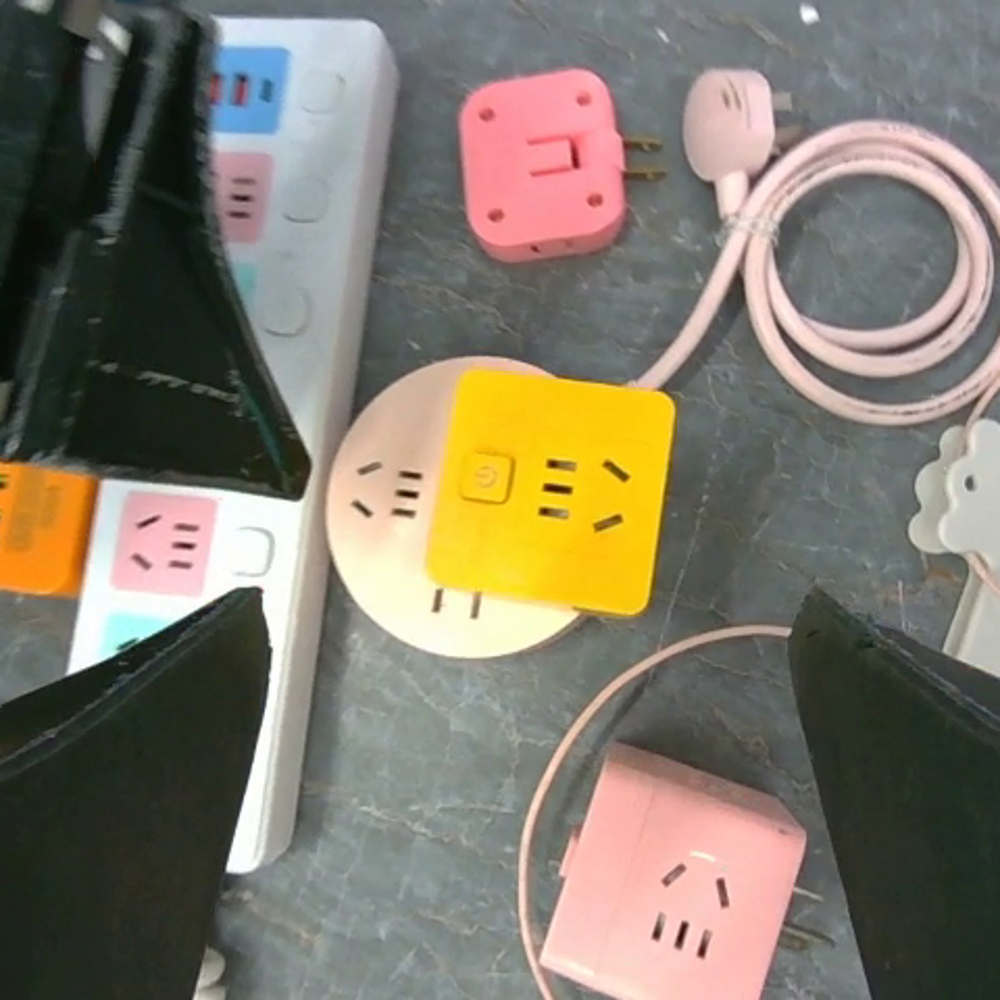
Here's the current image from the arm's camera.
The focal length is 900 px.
If you push the pink cube socket at (x=676, y=878) toward the centre of the photo, on which side of it are you, right or left?
a) left
b) right
=> b) right
Scanning the photo bottom row first and moving up, which gets encountered later, the yellow cube at (x=551, y=490) or the pink flat adapter at (x=546, y=163)?
a) the pink flat adapter
b) the yellow cube
=> a) the pink flat adapter
Should a rope on the pink cube socket at (x=676, y=878) be pulled rightwards to centre it in the frame?
a) no
b) yes
=> a) no
